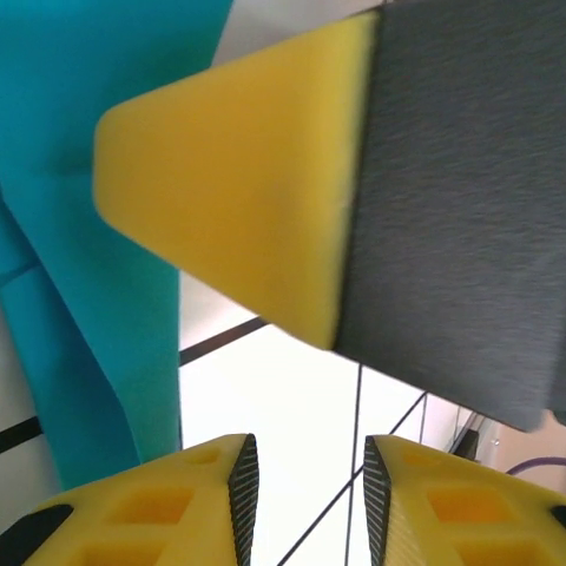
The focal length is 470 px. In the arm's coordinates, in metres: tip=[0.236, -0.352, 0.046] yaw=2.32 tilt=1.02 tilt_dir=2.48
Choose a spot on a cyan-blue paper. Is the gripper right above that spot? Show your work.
Cyan-blue paper: at (27, 73)
Going straight down, the gripper lands at: (186, 404)
Offset right in the image ≈ -0.023 m
Offset up in the image ≈ 0.071 m
Image right, in the arm's axes = (cos(yaw), sin(yaw)) = (cos(2.32), sin(2.32)) = (-0.681, 0.732)
Image up, in the arm's axes = (-sin(yaw), cos(yaw)) = (-0.732, -0.681)
Move = offset right × image right + offset up × image up = -0.023 × (-0.681, 0.732) + 0.071 × (-0.732, -0.681) = (-0.036, -0.065) m
Goal = tip + move = (0.236, -0.352) + (-0.036, -0.065) = (0.200, -0.417) m
Length of the move = √((-0.036)² + (-0.065)²) = 0.074 m
Lined up (within 0.02 m)? 0.074 ≥ 0.02, so no
